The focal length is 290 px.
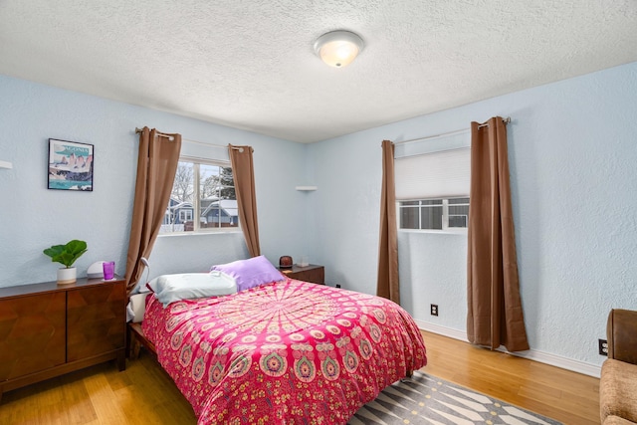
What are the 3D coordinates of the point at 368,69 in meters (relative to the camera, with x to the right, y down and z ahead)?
(0.40, -1.13, 2.30)

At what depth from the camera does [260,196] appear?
13.3 feet

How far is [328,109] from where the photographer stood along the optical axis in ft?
10.4

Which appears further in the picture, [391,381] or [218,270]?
[218,270]

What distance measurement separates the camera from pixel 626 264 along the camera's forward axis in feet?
7.45

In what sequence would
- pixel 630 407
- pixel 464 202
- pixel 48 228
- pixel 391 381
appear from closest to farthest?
pixel 630 407
pixel 391 381
pixel 48 228
pixel 464 202

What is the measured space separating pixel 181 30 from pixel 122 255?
7.24 ft

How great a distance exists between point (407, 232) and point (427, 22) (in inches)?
89.9

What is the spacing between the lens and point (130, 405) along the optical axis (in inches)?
80.9

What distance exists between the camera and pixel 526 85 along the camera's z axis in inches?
103

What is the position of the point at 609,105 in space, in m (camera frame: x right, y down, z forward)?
(2.33, -0.86, 2.33)

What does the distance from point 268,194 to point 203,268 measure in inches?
52.1

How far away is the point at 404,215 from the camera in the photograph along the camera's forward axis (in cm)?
364

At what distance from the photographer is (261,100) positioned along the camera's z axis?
289cm

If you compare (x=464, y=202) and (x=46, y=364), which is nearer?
(x=46, y=364)

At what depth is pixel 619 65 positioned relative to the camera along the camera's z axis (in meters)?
2.28

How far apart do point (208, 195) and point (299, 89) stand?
70.2 inches

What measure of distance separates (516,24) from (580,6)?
30 cm

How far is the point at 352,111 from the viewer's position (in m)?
3.25

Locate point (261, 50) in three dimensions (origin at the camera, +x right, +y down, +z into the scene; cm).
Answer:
(-40, -113, 203)

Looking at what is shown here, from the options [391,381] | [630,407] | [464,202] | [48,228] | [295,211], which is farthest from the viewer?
[295,211]

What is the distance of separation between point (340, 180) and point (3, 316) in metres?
3.55

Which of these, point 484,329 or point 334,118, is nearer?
point 484,329
